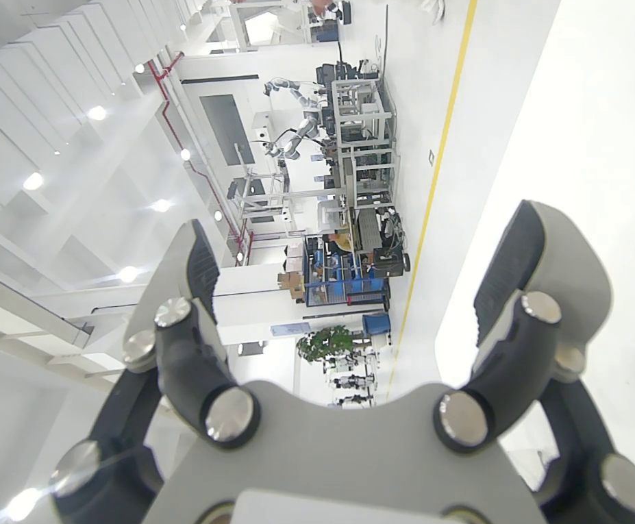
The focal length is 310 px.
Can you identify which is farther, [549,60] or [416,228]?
[416,228]

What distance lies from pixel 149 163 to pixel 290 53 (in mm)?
3497

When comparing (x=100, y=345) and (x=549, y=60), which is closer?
(x=549, y=60)

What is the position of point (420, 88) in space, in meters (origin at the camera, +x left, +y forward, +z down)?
(-0.986, 2.549, -1.649)

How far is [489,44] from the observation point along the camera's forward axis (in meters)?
1.362

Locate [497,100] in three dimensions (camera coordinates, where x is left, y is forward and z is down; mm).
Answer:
(-959, 1387, -853)

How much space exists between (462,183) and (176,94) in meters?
6.197

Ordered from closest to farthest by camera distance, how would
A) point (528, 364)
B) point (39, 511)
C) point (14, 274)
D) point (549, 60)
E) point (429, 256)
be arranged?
1. point (528, 364)
2. point (549, 60)
3. point (429, 256)
4. point (14, 274)
5. point (39, 511)

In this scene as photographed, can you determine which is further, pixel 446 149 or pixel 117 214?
pixel 117 214

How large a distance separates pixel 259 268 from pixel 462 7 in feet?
18.928

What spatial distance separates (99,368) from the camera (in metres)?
5.873

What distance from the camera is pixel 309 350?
645.8cm

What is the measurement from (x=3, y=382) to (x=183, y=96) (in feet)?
17.018

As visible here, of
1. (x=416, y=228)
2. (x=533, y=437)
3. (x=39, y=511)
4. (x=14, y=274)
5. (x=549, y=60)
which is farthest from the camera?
(x=39, y=511)

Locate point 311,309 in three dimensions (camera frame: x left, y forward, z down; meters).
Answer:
(0.075, 6.226, 0.840)

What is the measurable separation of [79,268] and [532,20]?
6112 mm

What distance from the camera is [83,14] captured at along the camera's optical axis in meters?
3.303

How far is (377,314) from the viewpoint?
598.3 cm

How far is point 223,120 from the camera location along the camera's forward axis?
21.446 feet

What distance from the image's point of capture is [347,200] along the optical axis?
4478mm

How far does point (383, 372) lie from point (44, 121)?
649.7 centimetres

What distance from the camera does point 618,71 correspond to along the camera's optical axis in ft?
0.603

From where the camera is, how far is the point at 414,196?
332.2cm
